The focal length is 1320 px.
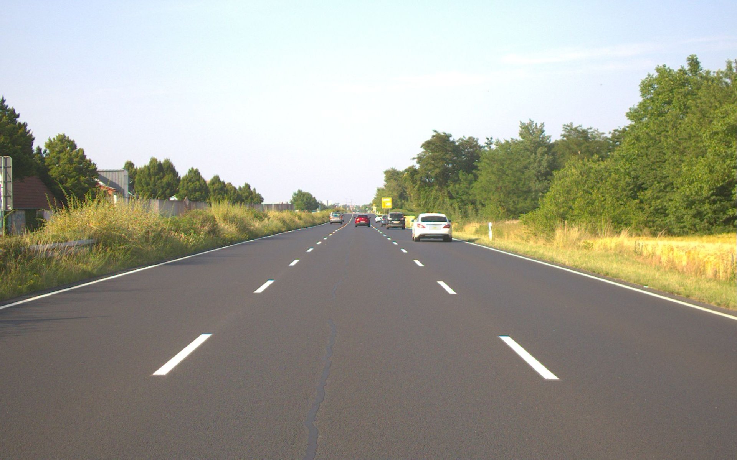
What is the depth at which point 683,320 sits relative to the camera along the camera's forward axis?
18261 mm

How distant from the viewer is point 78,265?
27.3m

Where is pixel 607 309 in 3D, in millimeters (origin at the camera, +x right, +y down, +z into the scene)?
(3689, 1274, 20063)

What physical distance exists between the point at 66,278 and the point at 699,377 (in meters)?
16.5

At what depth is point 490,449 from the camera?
831 cm

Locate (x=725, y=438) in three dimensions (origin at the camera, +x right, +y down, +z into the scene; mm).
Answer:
(2403, 1420, 8798)

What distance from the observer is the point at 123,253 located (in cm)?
3338

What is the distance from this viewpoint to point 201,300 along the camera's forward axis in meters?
21.1

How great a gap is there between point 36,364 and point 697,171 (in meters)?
55.3

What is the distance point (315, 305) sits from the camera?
20.1m

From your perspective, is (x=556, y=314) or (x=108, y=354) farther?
(x=556, y=314)

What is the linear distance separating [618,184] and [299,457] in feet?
219

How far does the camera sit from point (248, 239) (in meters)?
59.3

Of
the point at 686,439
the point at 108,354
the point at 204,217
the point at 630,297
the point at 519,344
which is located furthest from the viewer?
the point at 204,217

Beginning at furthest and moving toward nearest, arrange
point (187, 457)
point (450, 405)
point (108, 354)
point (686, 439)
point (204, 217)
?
point (204, 217)
point (108, 354)
point (450, 405)
point (686, 439)
point (187, 457)

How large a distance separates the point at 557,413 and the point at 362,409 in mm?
1463

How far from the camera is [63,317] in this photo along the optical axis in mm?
17806

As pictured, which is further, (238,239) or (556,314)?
(238,239)

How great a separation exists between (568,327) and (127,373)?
7077 millimetres

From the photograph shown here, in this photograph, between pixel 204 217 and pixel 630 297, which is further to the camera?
pixel 204 217

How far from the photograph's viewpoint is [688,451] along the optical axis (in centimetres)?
828

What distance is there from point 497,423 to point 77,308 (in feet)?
37.3

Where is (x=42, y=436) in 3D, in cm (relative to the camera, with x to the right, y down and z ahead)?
(-212, 138, 861)
